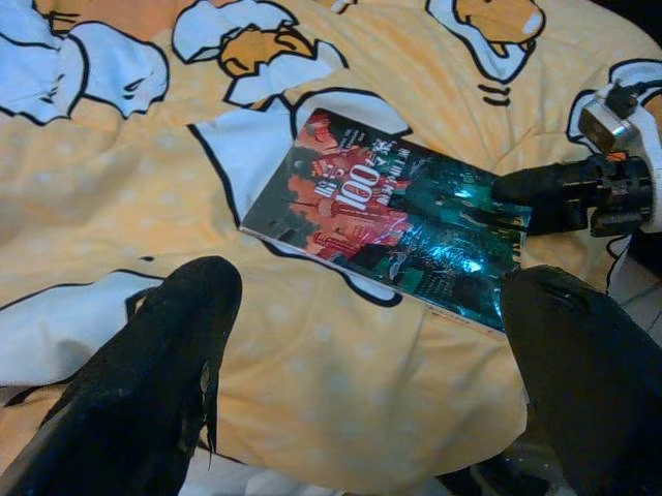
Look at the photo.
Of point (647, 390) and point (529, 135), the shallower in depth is point (647, 390).
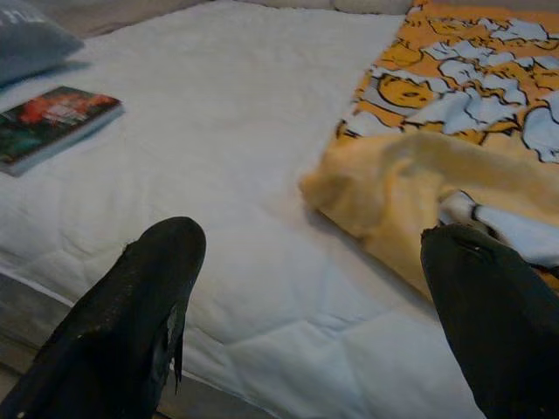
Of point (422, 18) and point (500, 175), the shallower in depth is point (500, 175).
